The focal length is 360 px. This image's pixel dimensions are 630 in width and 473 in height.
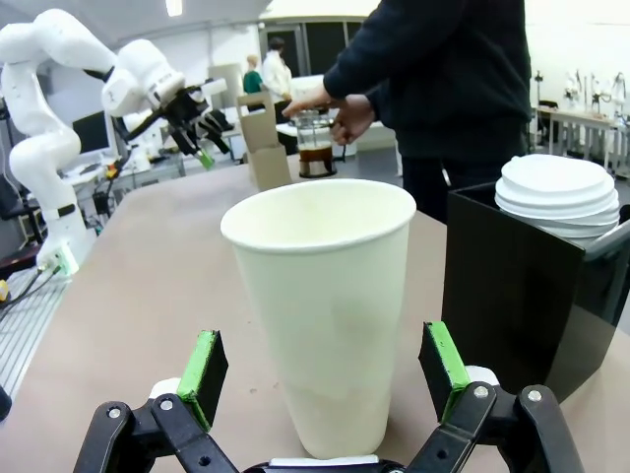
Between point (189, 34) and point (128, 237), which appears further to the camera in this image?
point (189, 34)

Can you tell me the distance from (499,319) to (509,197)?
0.08 m

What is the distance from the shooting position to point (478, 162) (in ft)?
1.85

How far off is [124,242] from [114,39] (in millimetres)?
5862

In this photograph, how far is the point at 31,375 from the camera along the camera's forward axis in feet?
0.96

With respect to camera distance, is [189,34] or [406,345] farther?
[189,34]

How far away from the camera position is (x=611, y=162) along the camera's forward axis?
3.32 metres

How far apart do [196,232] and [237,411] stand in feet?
1.40

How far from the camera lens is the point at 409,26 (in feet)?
1.53

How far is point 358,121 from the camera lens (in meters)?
0.74

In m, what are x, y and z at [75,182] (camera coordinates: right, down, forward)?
(-1.583, -0.413, 1.989)

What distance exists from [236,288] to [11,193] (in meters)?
2.97

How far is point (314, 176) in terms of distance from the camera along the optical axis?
0.88 meters

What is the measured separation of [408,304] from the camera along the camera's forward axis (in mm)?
359

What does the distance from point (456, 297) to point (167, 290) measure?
1.157 feet

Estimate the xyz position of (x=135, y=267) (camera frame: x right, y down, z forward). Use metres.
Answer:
(-0.284, 0.035, 0.521)

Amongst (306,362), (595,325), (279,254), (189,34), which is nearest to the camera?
(279,254)

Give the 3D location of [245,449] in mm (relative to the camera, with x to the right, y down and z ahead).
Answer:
(-49, 142, 221)

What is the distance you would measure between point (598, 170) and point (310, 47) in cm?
640.7

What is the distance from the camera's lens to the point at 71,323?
0.39m

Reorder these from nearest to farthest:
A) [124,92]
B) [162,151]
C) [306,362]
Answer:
[306,362] → [124,92] → [162,151]

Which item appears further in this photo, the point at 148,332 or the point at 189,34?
the point at 189,34

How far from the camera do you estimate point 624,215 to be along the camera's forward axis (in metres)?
0.18
